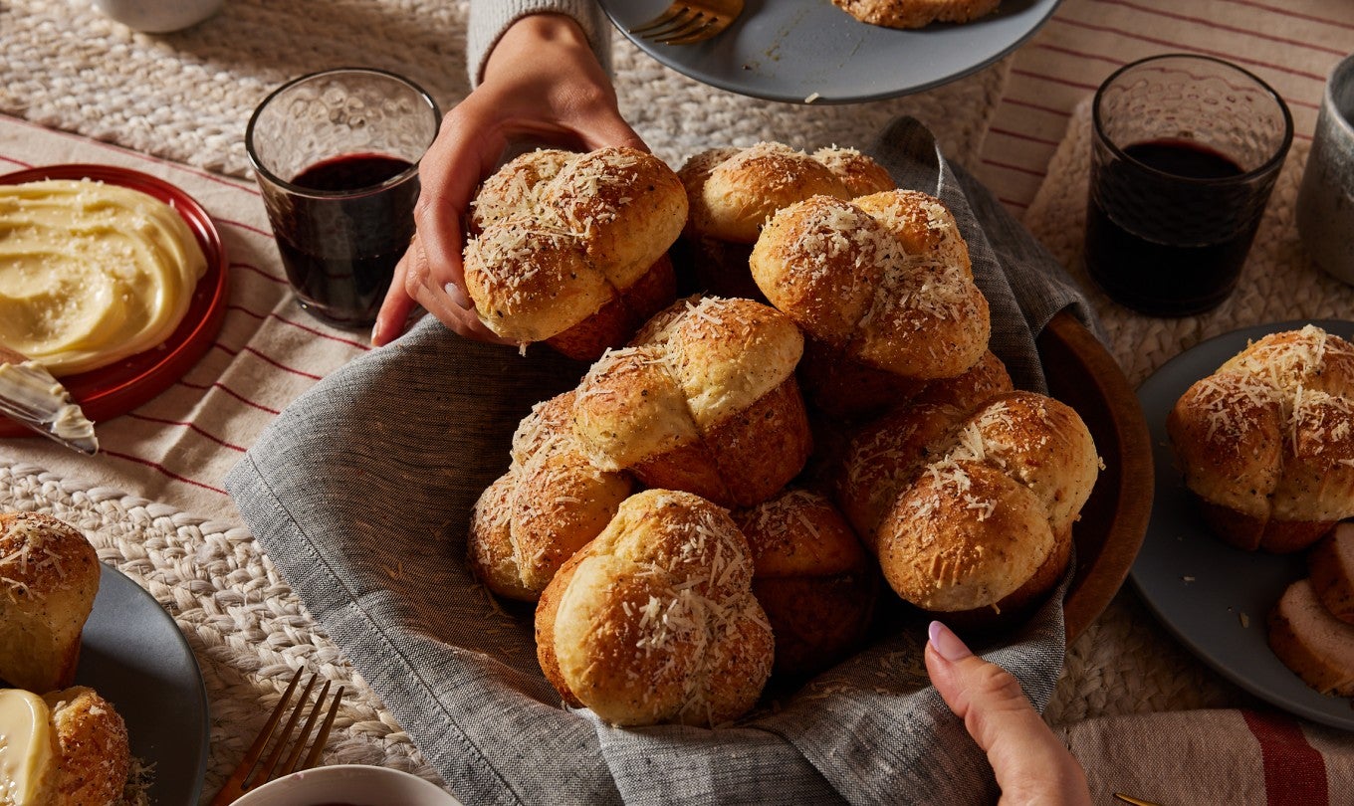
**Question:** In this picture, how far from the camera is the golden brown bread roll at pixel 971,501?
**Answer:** The golden brown bread roll at pixel 971,501 has a depth from the camera of 0.525 m.

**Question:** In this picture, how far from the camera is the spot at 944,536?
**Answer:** The spot at 944,536 has a depth from the camera of 0.523 m.

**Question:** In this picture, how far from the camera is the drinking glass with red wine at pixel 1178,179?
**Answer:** The drinking glass with red wine at pixel 1178,179 has a depth from the camera of 0.665 m.

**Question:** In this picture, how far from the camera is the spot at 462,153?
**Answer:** The spot at 462,153 has a depth from the camera of 0.644 m.

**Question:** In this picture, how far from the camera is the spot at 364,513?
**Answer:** The spot at 364,513 has a depth from the camera of 0.583 m.

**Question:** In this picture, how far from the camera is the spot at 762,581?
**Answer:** The spot at 762,581 has a depth from the camera of 0.550 m.

